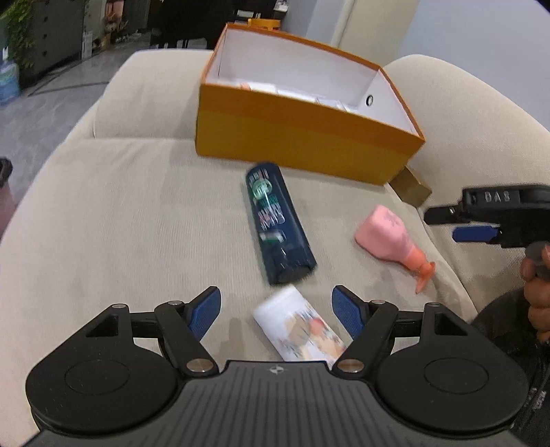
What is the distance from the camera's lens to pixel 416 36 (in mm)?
641

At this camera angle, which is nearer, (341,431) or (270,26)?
(341,431)

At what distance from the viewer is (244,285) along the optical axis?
213 mm

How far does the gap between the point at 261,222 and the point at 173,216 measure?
0.292 ft

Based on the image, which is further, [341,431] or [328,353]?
[328,353]

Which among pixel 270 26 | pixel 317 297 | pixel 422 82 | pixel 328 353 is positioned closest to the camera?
pixel 328 353

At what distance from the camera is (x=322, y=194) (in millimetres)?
321

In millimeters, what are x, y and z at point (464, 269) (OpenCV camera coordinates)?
(281, 60, 306)

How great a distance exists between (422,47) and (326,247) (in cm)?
88.7

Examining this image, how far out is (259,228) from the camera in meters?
0.233

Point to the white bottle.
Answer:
[296,327]

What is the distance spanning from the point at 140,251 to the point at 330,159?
0.252 m

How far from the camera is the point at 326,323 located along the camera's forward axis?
19.1 centimetres

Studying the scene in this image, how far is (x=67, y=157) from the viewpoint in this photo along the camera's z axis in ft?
0.874

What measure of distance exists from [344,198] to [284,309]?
0.192 m

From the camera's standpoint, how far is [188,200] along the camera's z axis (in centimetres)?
26.1

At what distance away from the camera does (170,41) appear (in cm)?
152.7

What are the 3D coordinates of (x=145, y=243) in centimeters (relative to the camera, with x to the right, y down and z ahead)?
(-11.9, 1.3, 21.3)
